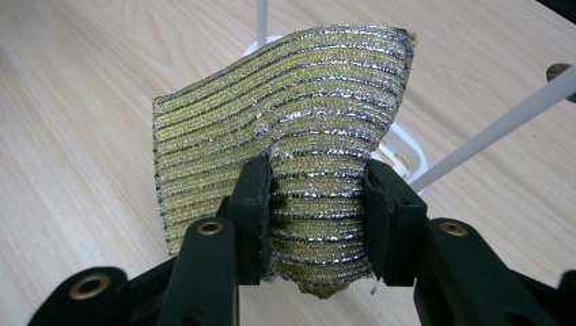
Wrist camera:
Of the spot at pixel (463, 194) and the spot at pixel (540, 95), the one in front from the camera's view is the spot at pixel (540, 95).
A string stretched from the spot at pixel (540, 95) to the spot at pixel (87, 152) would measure 25.8 centimeters.
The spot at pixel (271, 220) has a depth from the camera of 9.4 centimeters.
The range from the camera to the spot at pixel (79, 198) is 19.8 centimeters.
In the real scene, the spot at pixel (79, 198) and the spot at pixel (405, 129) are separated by 24.7 centimeters, point to point.
